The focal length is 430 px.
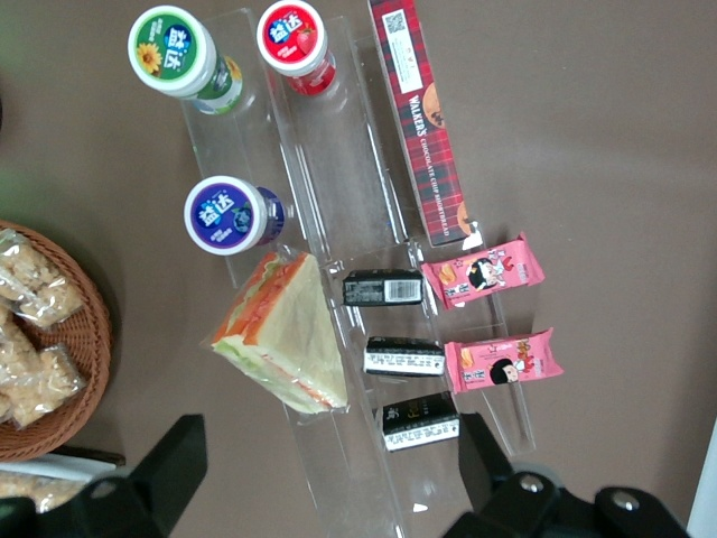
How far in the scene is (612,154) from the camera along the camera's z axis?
508 millimetres

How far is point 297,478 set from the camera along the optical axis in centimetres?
57.0

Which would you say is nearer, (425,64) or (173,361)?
(425,64)

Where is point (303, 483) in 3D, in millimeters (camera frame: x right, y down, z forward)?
(-80, 285, 572)

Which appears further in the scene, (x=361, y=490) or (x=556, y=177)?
(x=361, y=490)

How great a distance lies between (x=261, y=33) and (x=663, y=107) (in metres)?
0.46

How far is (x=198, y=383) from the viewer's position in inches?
22.03

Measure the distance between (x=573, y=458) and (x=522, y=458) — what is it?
0.211 ft

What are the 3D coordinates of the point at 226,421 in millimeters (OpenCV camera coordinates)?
(-179, 200, 564)

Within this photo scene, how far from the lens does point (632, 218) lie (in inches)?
20.29

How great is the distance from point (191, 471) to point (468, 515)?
8.9 centimetres

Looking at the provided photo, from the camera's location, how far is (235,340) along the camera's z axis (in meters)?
0.28

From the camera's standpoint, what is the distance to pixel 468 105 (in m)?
0.51

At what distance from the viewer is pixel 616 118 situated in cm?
50.3

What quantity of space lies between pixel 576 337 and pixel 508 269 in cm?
15.8

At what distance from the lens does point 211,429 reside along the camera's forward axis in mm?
566

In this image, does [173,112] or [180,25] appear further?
[173,112]
